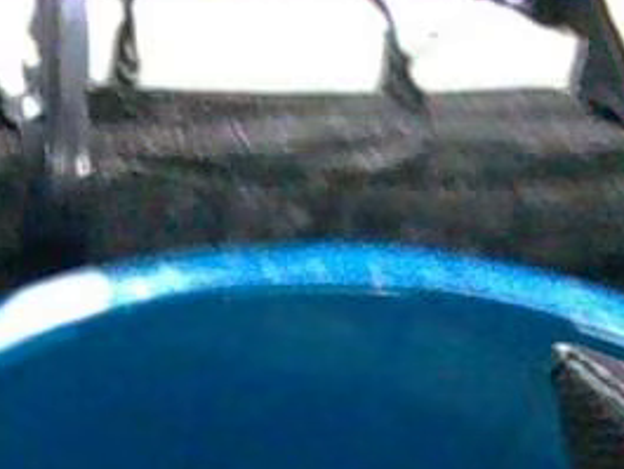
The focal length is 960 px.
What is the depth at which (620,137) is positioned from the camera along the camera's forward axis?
0.318m

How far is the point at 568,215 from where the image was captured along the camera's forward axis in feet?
1.030

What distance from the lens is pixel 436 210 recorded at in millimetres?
302

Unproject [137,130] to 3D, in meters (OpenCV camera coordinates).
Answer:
(-0.051, -0.030, 0.273)

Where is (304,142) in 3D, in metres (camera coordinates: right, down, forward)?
(-0.003, -0.028, 0.295)

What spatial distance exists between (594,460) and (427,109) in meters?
0.218

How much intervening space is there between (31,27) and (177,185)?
0.216ft

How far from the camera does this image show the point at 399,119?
0.306m

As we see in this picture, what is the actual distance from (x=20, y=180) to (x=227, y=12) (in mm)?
94

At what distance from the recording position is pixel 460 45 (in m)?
0.333

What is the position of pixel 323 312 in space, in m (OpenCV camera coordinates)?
(0.002, 0.021, 0.252)

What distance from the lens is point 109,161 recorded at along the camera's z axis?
266 mm

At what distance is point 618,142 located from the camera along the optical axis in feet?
1.040

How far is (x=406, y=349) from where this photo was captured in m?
0.264

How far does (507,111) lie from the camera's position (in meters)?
0.321
